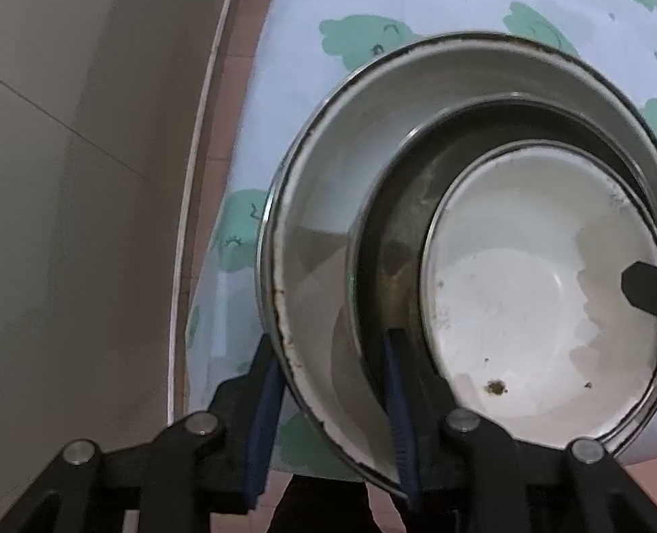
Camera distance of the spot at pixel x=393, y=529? Estimated at 96.1 cm.
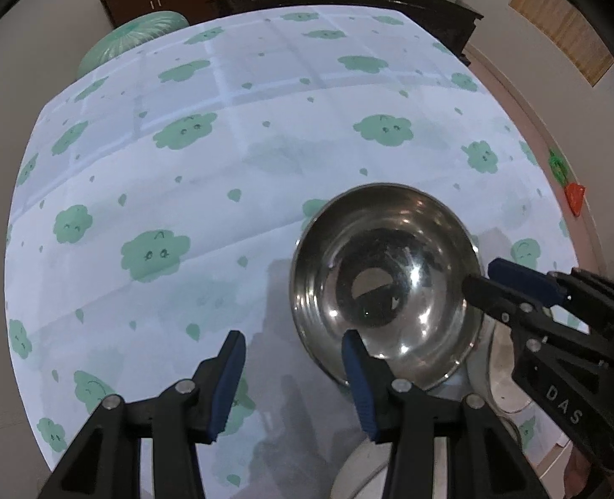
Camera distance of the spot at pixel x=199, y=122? Estimated at 22.4 cm.
